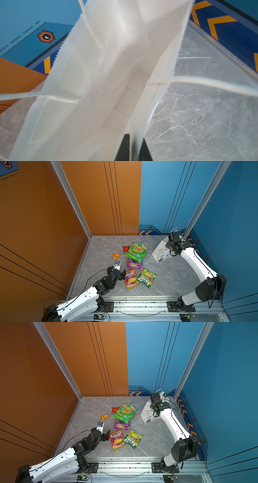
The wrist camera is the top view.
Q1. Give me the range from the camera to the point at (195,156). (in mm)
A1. 270

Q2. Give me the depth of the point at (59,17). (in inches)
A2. 13.6

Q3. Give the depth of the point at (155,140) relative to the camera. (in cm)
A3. 30.1

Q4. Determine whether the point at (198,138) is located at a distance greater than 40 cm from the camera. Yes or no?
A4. No

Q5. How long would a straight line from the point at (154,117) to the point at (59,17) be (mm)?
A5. 409

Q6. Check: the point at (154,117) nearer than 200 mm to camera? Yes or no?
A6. No

